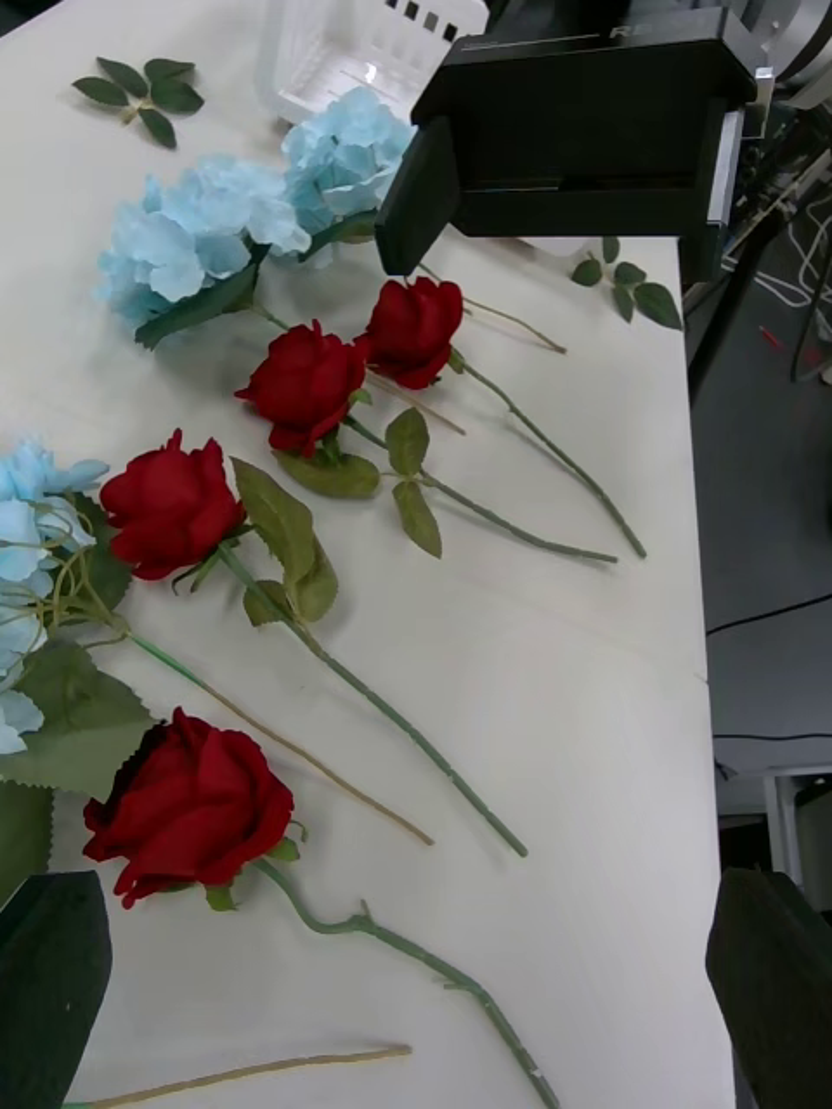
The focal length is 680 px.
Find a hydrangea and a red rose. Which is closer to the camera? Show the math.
Hydrangea: pixel (203, 229), depth ~ 42.4 cm
Red rose: pixel (186, 799), depth ~ 27.8 cm
Comparison: 27.8 < 42.4
Closer to the camera: red rose
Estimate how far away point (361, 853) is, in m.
0.36
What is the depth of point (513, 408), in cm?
58.6
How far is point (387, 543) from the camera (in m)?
0.47
